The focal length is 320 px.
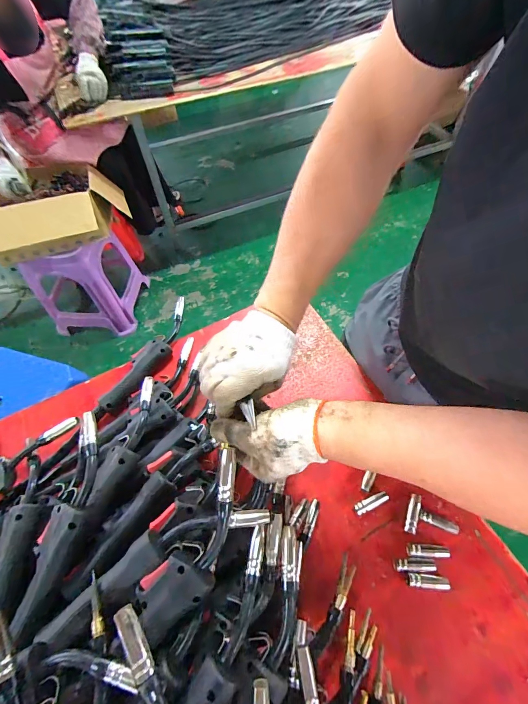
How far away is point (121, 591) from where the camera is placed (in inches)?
13.42

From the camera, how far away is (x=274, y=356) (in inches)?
15.01

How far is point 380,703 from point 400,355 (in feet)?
1.358

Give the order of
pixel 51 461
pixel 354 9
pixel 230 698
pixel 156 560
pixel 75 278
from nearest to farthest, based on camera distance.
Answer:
pixel 230 698 < pixel 156 560 < pixel 51 461 < pixel 75 278 < pixel 354 9

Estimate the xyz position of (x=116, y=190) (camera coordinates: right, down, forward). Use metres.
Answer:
(-0.587, -0.642, 1.282)

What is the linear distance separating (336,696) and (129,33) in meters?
1.826

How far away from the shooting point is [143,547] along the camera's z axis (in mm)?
351

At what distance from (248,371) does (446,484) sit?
8.31 inches

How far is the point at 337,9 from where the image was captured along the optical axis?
1.570 m

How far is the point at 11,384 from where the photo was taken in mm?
826

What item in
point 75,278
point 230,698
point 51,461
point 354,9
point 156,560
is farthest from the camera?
point 354,9

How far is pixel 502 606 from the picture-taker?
0.414m

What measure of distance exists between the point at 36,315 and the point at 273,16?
1830 mm

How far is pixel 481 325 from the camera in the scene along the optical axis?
1.017 ft

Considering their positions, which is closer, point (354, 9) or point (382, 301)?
point (382, 301)

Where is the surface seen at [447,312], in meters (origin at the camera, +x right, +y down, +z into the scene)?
(0.187, -0.040, 0.329)

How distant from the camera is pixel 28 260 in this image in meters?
1.172

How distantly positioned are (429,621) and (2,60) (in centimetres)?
177.9

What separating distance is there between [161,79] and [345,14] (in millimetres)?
1045

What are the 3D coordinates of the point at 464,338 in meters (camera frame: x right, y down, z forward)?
(0.198, -0.013, 0.318)

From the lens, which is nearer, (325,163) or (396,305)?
(325,163)

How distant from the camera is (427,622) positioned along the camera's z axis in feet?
1.353

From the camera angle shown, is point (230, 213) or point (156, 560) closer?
point (156, 560)
